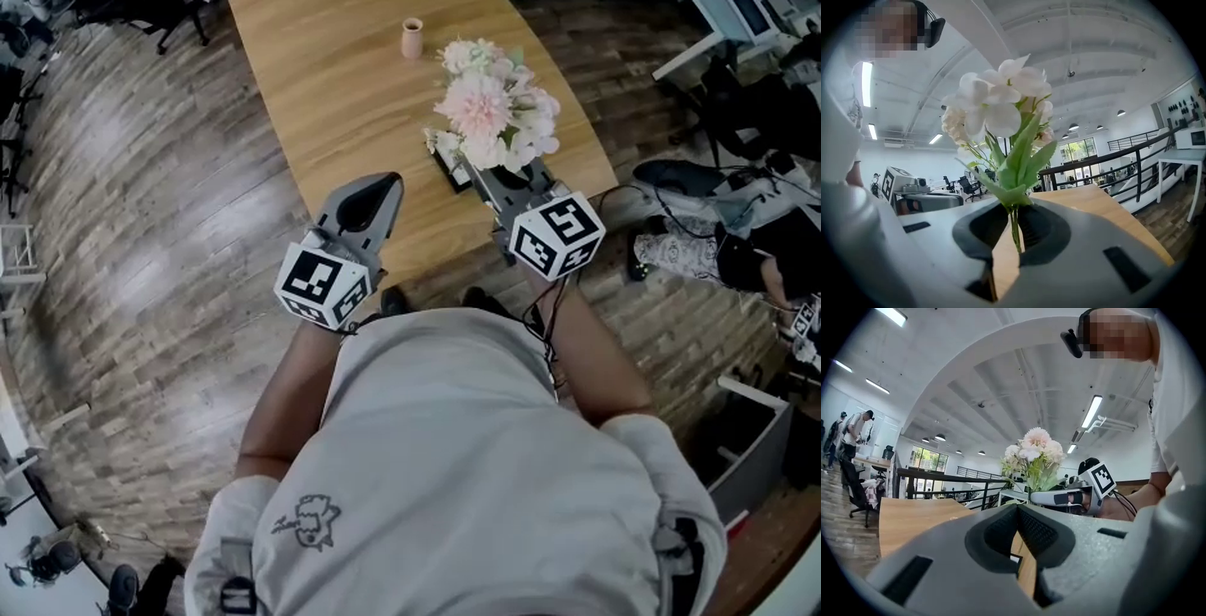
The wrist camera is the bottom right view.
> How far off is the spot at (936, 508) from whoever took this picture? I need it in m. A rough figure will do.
0.63 m.
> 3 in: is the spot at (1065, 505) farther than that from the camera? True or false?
True.
